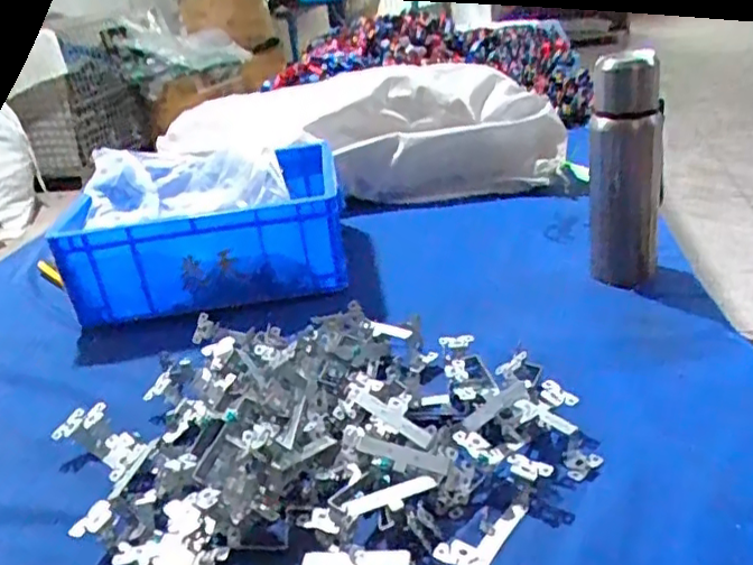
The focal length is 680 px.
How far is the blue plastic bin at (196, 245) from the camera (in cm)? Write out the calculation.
Edge pixels: (52, 256), (340, 211)
Real span ≈ 38.5 cm
Apparent span = √((340 − 52)² + (256 − 211)²) = 291 px
Depth = focal length × real span ÷ apparent span = 680 × 38.5 ÷ 291 = 90.0 cm
